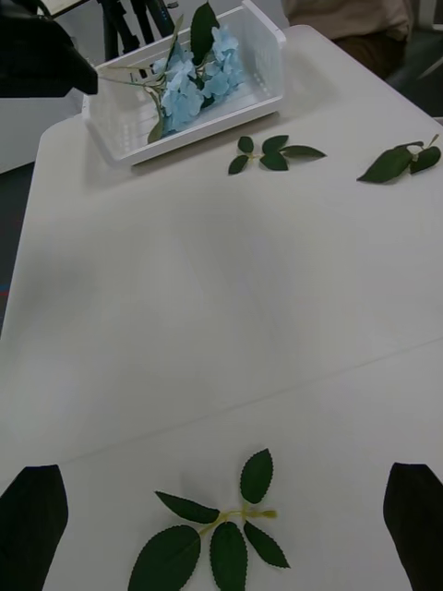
Q1. How far is the surface at [285, 275] located from the blue flowers at pixel [195, 79]?
Options: 0.48 m | 0.27 m
A1. 0.48 m

Q2. Say the depth of the surface at [285, 275].
Options: 0.76 m | 0.46 m
A2. 0.46 m

Q3. Measure the straight-line distance from the surface at [404, 491] to the surface at [145, 289].
Options: 1.67 m | 0.87 m | 0.45 m | 0.23 m
A3. 0.45 m

Q4. Find the distance between the blue flowers at pixel [195, 79] and the camera.
Options: 0.37 m | 1.30 m | 2.42 m | 0.70 m
A4. 0.70 m

Q5. which one closer to camera, the surface at [404, 491] or the surface at [32, 393]?
Options: the surface at [32, 393] | the surface at [404, 491]
A5. the surface at [404, 491]

Q6. Please report the distance between the lens and the surface at [145, 289].
Options: 0.51 m | 4.57 m | 2.20 m | 1.06 m
A6. 0.51 m

Q7. How far away from the viewer does the surface at [171, 53] sit?
Options: 0.68 m | 2.48 m | 1.30 m | 4.75 m
A7. 0.68 m

Q8. How much is the distance from the surface at [225, 578] to the surface at [67, 572]?
Options: 0.15 m | 0.07 m | 0.03 m
A8. 0.15 m

